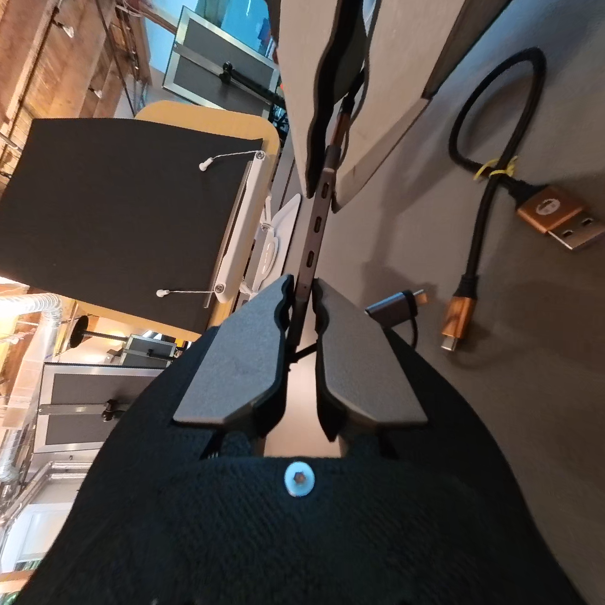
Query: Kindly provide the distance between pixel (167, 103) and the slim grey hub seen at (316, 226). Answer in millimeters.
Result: That's roughly 433 millimeters.
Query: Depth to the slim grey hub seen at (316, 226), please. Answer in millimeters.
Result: Its depth is about 130 millimeters.
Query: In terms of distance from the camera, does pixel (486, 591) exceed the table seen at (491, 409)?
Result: No.
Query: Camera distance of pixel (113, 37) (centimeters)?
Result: Pixel (113, 37) sits about 477.9 centimeters away.
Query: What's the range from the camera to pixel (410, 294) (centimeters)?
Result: I'd estimate 12.9 centimeters.
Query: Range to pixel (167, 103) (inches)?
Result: Roughly 15.5 inches from the viewpoint.
